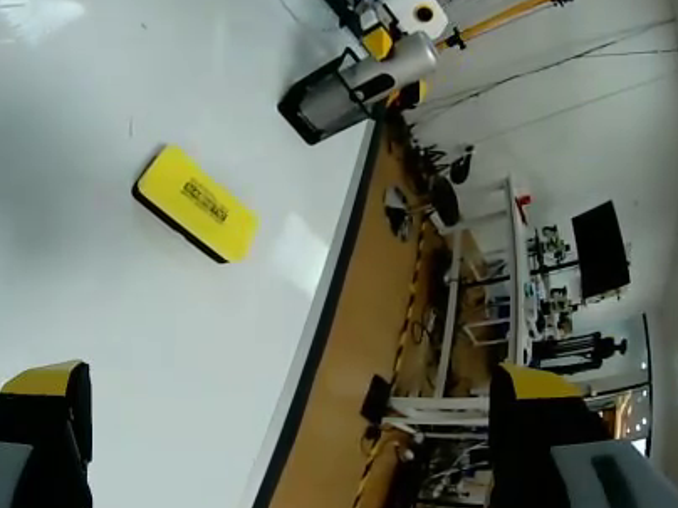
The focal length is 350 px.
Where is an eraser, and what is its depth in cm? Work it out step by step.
Pixel: (195, 203)
Opposite edges: (146, 163), (249, 249)
Size in the image = sqrt((249 - 146)^2 + (249 - 163)^2) = 134 px
Actual size: about 11.6 cm
Depth = focal length * actual size / size in the image = 350 * 11.6 / 134 = 30.3 cm
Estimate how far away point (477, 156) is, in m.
2.67
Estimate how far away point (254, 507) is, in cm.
25.6
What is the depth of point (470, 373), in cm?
269.3
